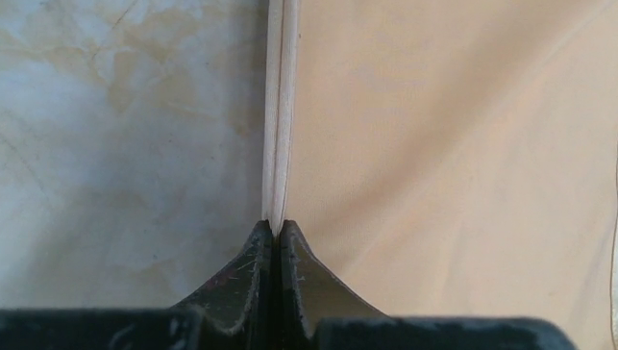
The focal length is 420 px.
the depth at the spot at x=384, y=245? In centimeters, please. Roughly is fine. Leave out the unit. 18
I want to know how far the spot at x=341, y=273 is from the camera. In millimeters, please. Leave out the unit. 172
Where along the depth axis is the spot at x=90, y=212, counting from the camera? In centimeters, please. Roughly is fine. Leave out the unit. 13
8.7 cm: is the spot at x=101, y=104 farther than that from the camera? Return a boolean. true
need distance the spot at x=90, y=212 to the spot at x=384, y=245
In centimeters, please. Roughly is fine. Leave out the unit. 12
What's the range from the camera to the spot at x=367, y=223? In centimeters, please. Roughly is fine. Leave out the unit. 18
